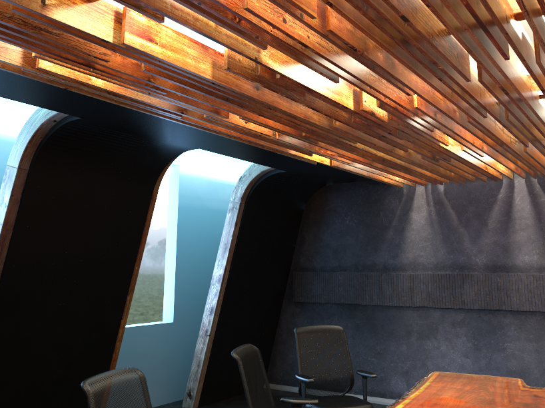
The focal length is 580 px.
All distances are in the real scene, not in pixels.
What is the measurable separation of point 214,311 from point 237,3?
593 cm

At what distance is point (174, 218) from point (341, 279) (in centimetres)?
261

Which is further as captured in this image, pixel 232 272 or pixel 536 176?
pixel 232 272

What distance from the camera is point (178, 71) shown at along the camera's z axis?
3349 mm

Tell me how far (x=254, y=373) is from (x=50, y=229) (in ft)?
7.97

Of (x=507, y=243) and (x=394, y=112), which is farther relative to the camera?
(x=507, y=243)

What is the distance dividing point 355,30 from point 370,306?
241 inches

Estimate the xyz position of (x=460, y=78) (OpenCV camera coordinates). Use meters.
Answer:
(1.16, -0.77, 3.54)

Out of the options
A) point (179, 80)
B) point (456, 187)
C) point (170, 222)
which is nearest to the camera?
point (179, 80)

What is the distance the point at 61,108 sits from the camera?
4.62 m

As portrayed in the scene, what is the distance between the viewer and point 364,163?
20.9 ft

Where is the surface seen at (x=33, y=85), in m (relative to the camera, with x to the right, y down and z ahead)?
(-1.66, -0.82, 4.01)

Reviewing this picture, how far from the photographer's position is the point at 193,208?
890 cm

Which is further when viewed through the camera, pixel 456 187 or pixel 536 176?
pixel 456 187

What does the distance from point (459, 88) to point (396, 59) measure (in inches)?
23.9

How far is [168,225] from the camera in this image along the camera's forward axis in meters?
8.68

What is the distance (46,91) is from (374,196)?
18.1 ft

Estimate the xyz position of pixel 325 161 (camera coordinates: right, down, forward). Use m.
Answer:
(0.59, -0.47, 6.46)

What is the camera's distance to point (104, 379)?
10.9 feet

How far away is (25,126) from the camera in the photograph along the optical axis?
5.16 meters

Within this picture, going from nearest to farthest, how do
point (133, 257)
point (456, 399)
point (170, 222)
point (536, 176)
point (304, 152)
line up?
point (456, 399) < point (304, 152) < point (133, 257) < point (536, 176) < point (170, 222)

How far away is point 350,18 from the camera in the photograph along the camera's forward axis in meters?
2.56

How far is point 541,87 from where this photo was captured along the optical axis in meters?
3.60
